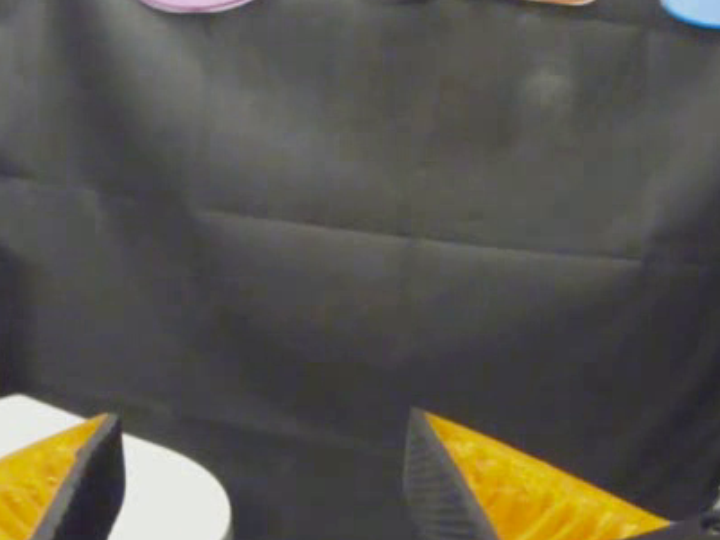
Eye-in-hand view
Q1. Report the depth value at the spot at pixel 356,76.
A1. 72.2 centimetres

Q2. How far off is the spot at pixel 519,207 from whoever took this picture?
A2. 74.7 centimetres

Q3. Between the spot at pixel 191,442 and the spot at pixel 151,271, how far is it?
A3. 31.6 centimetres

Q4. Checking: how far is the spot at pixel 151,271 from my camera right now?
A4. 80.6 centimetres

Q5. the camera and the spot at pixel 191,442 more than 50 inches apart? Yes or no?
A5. no

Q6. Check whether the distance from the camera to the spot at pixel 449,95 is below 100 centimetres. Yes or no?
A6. yes

